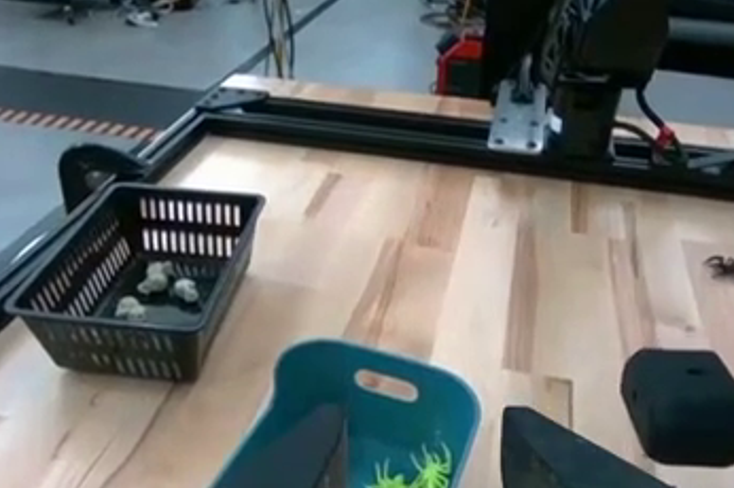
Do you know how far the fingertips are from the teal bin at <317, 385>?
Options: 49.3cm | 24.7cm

24.7cm

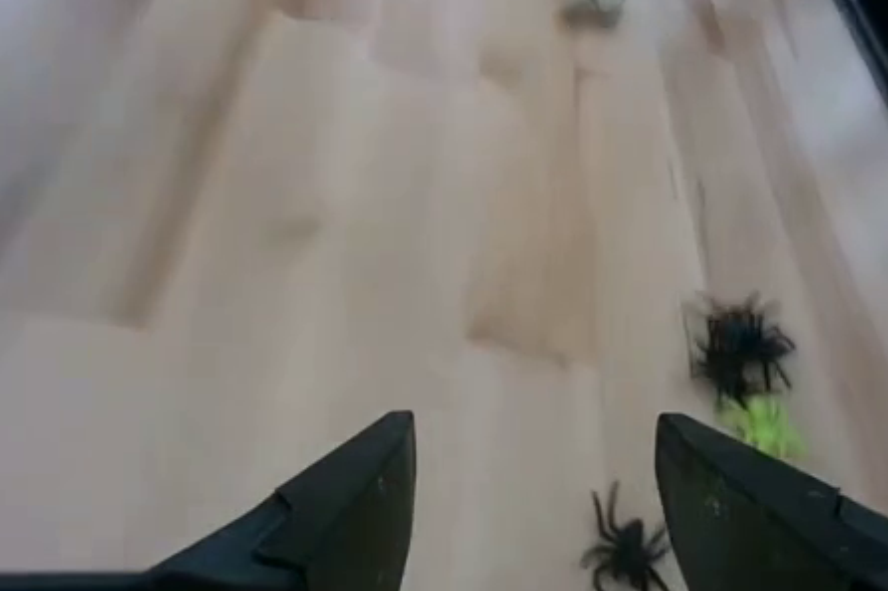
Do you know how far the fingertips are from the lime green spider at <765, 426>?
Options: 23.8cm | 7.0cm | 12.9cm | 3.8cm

12.9cm

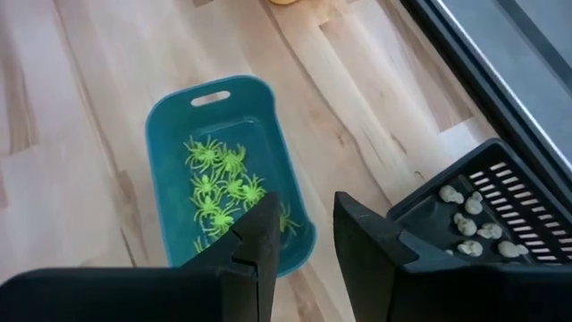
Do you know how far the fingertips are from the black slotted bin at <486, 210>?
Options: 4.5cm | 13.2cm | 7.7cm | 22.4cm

22.4cm

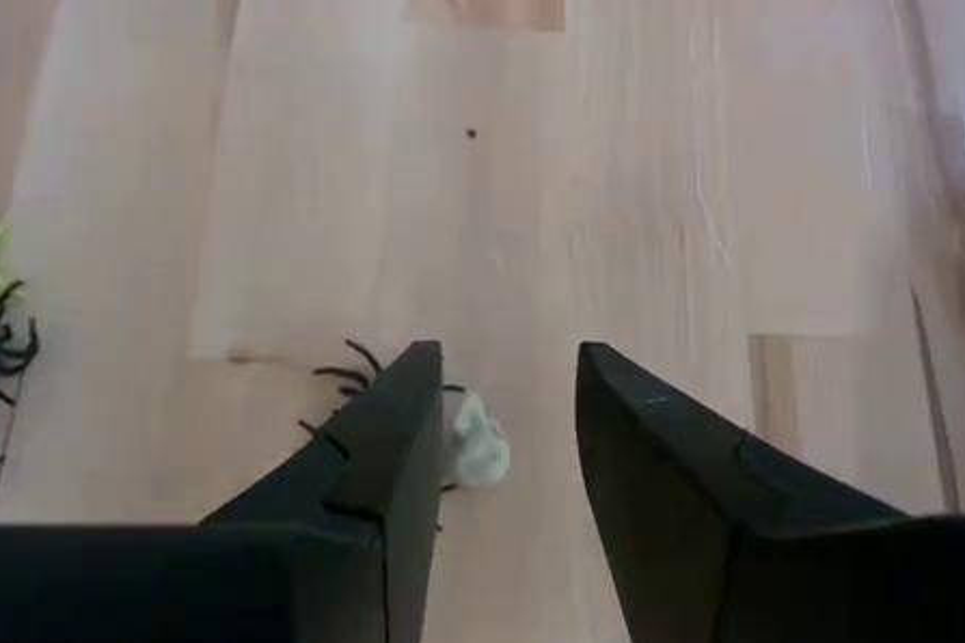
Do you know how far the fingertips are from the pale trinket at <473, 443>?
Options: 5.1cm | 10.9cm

5.1cm

